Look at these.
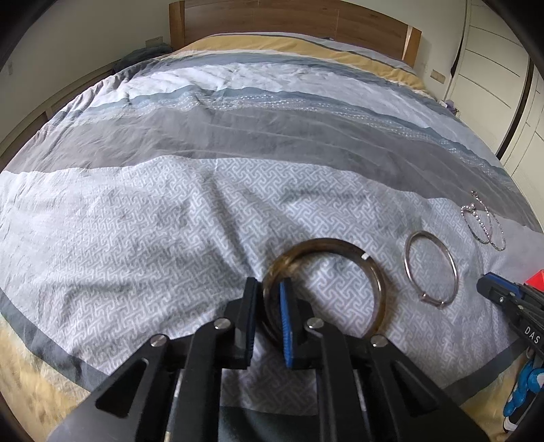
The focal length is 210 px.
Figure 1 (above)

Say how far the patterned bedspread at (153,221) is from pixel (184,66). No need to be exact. 772 mm
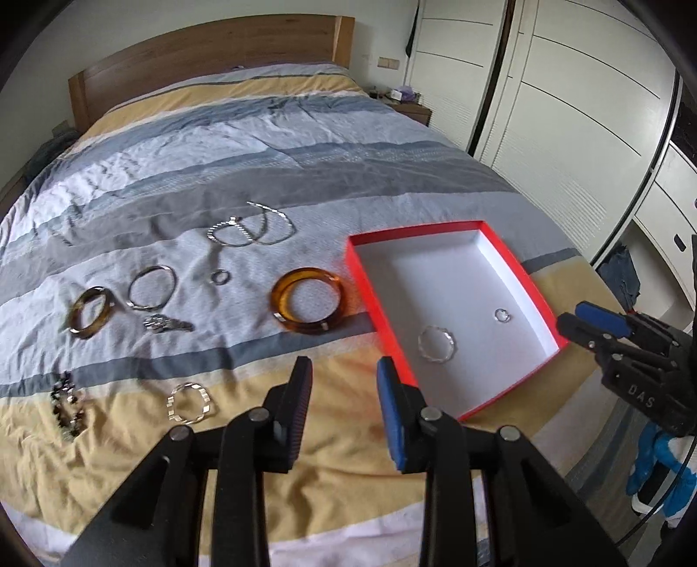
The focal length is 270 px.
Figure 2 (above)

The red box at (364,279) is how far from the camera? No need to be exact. 250 mm
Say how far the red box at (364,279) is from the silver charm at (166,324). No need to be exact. 212 mm
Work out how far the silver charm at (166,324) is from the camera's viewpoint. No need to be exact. 236 mm
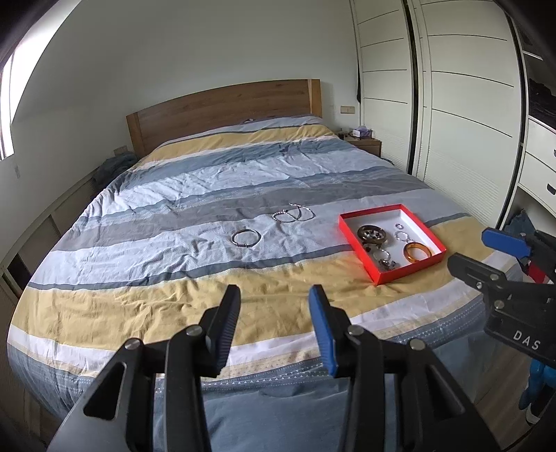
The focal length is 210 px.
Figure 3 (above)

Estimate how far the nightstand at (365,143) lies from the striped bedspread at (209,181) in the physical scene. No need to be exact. 1542 mm
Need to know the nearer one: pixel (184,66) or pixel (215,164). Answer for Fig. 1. pixel (215,164)
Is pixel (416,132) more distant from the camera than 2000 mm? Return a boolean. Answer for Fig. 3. false
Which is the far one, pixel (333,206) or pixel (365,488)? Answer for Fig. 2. pixel (333,206)
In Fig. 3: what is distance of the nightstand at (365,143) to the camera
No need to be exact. 1745 mm
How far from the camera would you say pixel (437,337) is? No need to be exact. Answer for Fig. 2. 260 mm
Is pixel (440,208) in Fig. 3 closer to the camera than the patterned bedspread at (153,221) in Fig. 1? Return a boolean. false
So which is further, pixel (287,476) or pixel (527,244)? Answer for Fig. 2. pixel (527,244)
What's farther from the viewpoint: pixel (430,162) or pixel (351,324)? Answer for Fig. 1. pixel (430,162)
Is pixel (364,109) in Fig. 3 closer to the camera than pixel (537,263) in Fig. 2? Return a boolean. false
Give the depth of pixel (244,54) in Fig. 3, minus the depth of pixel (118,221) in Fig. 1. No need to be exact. 1290 mm
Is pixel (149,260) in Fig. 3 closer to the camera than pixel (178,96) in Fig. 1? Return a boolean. false
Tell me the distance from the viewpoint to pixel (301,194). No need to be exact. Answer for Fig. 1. 153 mm
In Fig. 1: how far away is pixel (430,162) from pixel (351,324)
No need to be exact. 266 mm
